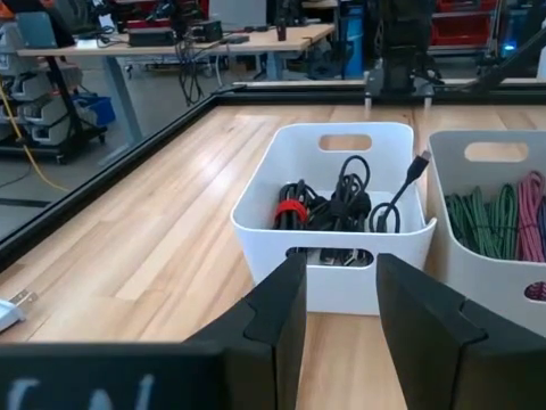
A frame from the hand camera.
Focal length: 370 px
pixel (x=270, y=60) z-depth	2.34 metres
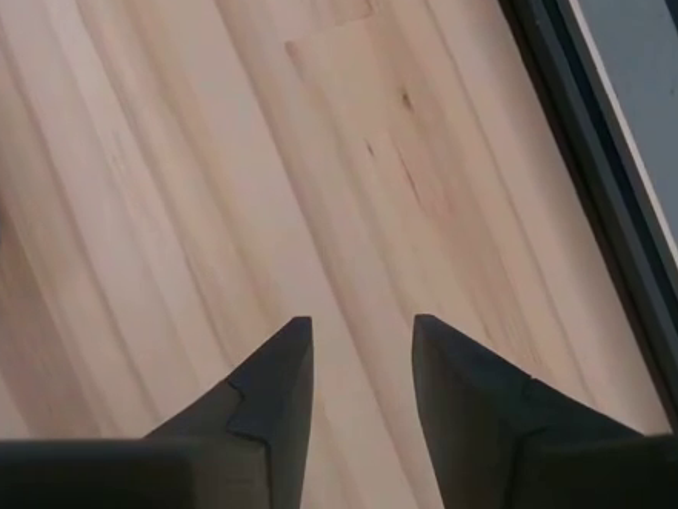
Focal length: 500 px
pixel (x=392, y=111) z-depth	0.24 metres
